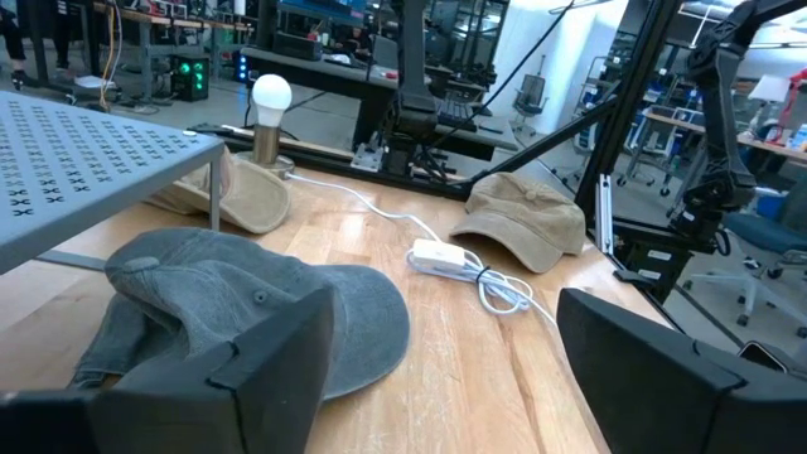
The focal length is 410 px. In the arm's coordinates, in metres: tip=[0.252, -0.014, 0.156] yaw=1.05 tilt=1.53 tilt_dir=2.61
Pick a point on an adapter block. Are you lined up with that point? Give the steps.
Adapter block: pixel (441, 259)
Where the gripper would land if it went straight down: below the image
Error right in the image: about 0.059 m
Error up in the image: about 0.322 m
Image right, in the arm's axes = (cos(yaw), sin(yaw)) = (cos(1.05), sin(1.05)) = (0.498, 0.867)
Image up, in the arm's axes = (-sin(yaw), cos(yaw)) = (-0.867, 0.498)
Move = error right * image right + error up * image up = 0.059 * (0.498, 0.867) + 0.322 * (-0.867, 0.498) = (-0.250, 0.212) m
Goal = tip + move = (0.252, -0.014) + (-0.250, 0.212) = (0.002, 0.198) m
Distance to move = sqrt((-0.250)^2 + 0.212^2) = 0.328 m
Lined up (within 0.02 m)? 0.328 >= 0.02, so no
